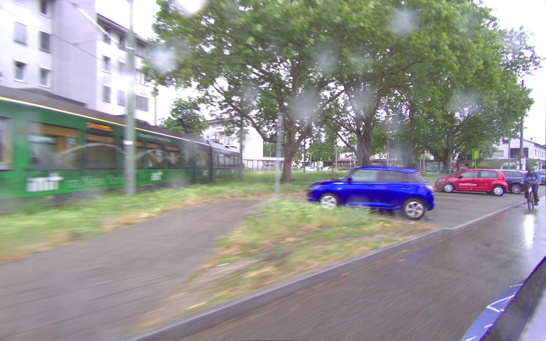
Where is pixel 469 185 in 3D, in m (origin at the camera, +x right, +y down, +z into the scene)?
(11.70, 1.00, 16.49)

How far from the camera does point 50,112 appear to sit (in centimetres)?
792

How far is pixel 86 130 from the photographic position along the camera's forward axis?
9.17 m

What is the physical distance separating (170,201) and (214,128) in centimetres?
5709

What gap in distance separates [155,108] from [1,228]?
2949 centimetres

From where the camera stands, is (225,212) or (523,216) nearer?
(225,212)

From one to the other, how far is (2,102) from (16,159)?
1.35m

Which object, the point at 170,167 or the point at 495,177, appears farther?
the point at 495,177

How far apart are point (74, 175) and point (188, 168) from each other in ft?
28.4

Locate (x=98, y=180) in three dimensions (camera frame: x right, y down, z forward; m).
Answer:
(-5.88, 0.46, 9.72)

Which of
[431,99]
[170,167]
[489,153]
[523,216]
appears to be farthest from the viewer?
[489,153]

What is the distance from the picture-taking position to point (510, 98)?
25556mm

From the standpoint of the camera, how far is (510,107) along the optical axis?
85.3 feet

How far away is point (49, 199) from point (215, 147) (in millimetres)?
14994

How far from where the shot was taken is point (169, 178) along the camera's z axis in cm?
1484

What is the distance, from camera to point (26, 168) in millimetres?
7244

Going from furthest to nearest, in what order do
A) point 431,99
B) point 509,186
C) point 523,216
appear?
point 431,99 > point 509,186 > point 523,216

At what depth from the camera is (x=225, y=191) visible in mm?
11426

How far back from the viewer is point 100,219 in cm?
613

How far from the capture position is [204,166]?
19.9 m

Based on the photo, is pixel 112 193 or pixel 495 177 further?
pixel 495 177

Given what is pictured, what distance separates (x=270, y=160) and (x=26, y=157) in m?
56.9

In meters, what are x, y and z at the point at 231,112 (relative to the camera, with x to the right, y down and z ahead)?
(-2.69, -3.75, 20.03)
